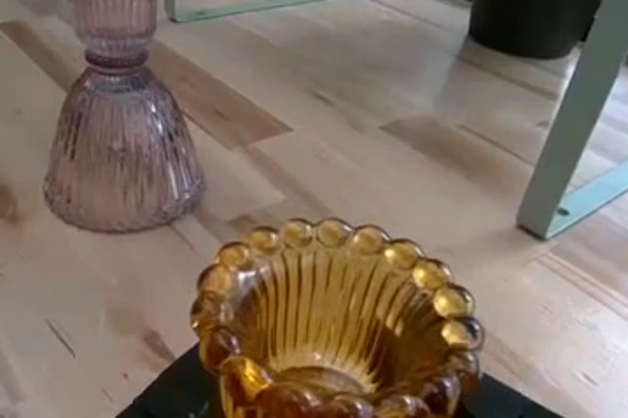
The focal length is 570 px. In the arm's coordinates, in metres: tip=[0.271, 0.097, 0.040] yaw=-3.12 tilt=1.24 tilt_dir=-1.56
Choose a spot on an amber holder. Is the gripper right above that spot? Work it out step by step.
Amber holder: pixel (334, 368)
Spot straight below the gripper: (320, 355)
Offset right in the picture ≈ 0.002 m
Offset up in the picture ≈ -0.004 m
Picture right, in the arm's axes = (cos(yaw), sin(yaw)) = (cos(-3.12), sin(-3.12)) = (-1.000, -0.022)
Picture up, in the arm's axes = (-sin(yaw), cos(yaw)) = (0.022, -1.000)
Move = offset right × picture right + offset up × picture up = 0.002 × (-1.000, -0.022) + (-0.004) × (0.022, -1.000) = (-0.002, 0.004) m
Goal = tip + move = (0.271, 0.097) + (-0.002, 0.004) = (0.269, 0.101) m
Length of the move = √((-0.002)² + 0.004²) = 0.004 m
Lined up (within 0.02 m)? 0.004 < 0.02, so yes
